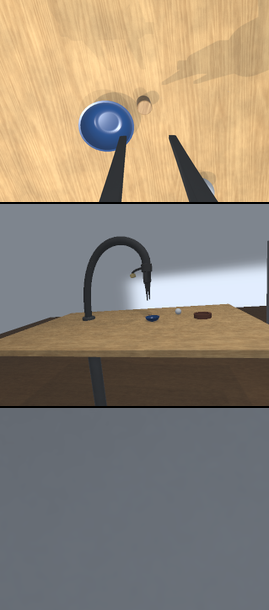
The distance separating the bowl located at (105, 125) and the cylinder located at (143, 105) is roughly 7.9 cm.
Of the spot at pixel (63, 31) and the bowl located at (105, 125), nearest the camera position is the spot at pixel (63, 31).
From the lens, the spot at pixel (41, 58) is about 25.1 cm away.
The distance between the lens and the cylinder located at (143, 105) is 24.2 cm.
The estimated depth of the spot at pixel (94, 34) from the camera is 24.3 cm.
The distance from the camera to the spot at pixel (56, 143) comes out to 29.1 cm.
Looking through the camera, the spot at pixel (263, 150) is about 30.1 cm away.
